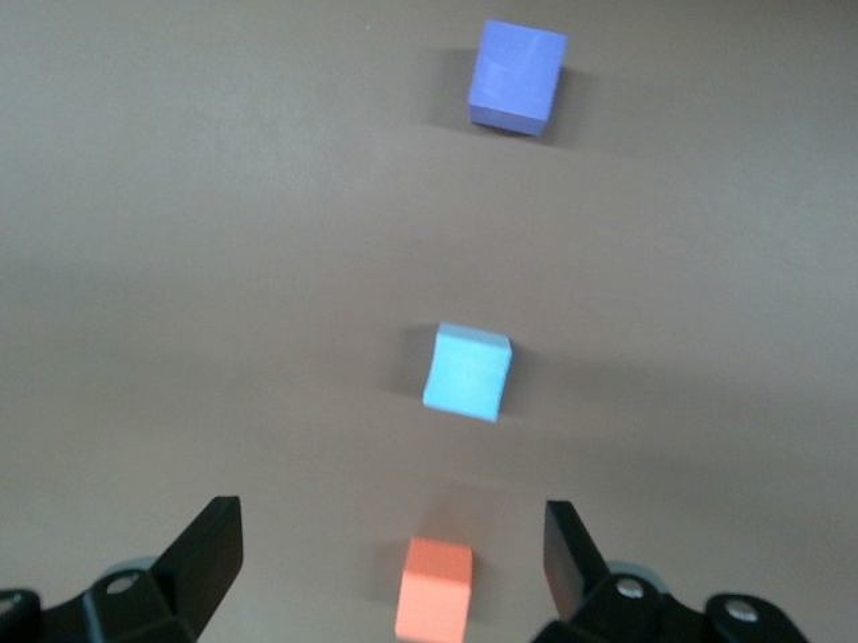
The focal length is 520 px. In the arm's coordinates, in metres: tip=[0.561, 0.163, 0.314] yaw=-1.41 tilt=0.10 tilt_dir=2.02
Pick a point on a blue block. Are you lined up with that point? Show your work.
Blue block: pixel (467, 374)
Spot straight below the gripper: (446, 351)
Offset right in the picture ≈ 0.016 m
Offset up in the picture ≈ -0.019 m
Picture right, in the arm's axes = (cos(yaw), sin(yaw)) = (cos(-1.41), sin(-1.41)) = (0.160, -0.987)
Picture up, in the arm's axes = (-sin(yaw), cos(yaw)) = (0.987, 0.160)
Move = offset right × picture right + offset up × picture up = 0.016 × (0.160, -0.987) + (-0.019) × (0.987, 0.160) = (-0.016, -0.019) m
Target = tip + move = (0.561, 0.163) + (-0.016, -0.019) = (0.545, 0.144) m
Length of the move = √((-0.016)² + (-0.019)²) = 0.025 m
Lined up (within 0.02 m)? 0.025 ≥ 0.02, so no
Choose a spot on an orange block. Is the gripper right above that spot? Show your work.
Orange block: pixel (436, 604)
Spot straight below the gripper: (446, 351)
Offset right in the picture ≈ -0.011 m
Offset up in the picture ≈ -0.231 m
Picture right, in the arm's axes = (cos(yaw), sin(yaw)) = (cos(-1.41), sin(-1.41)) = (0.160, -0.987)
Picture up, in the arm's axes = (-sin(yaw), cos(yaw)) = (0.987, 0.160)
Move = offset right × picture right + offset up × picture up = -0.011 × (0.160, -0.987) + (-0.231) × (0.987, 0.160) = (-0.230, -0.026) m
Target = tip + move = (0.561, 0.163) + (-0.230, -0.026) = (0.331, 0.137) m
Length of the move = √((-0.230)² + (-0.026)²) = 0.231 m
Lined up (within 0.02 m)? 0.231 ≥ 0.02, so no
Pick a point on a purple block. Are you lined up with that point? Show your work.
Purple block: pixel (516, 77)
Spot straight below the gripper: (446, 351)
Offset right in the picture ≈ 0.054 m
Offset up in the picture ≈ 0.206 m
Picture right, in the arm's axes = (cos(yaw), sin(yaw)) = (cos(-1.41), sin(-1.41)) = (0.160, -0.987)
Picture up, in the arm's axes = (-sin(yaw), cos(yaw)) = (0.987, 0.160)
Move = offset right × picture right + offset up × picture up = 0.054 × (0.160, -0.987) + 0.206 × (0.987, 0.160) = (0.212, -0.020) m
Target = tip + move = (0.561, 0.163) + (0.212, -0.020) = (0.773, 0.143) m
Length of the move = √(0.212² + (-0.020)²) = 0.213 m
Lined up (within 0.02 m)? 0.213 ≥ 0.02, so no
